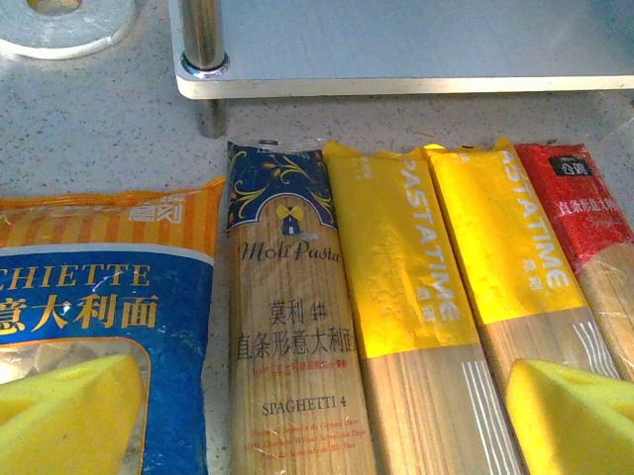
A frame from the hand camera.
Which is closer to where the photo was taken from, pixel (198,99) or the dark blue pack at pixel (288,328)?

the dark blue pack at pixel (288,328)

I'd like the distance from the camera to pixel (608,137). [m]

0.39 m

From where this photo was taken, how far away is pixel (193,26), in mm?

221 mm

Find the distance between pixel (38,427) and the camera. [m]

0.06 m

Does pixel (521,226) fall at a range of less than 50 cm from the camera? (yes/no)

yes

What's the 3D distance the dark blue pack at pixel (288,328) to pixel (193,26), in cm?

18 cm

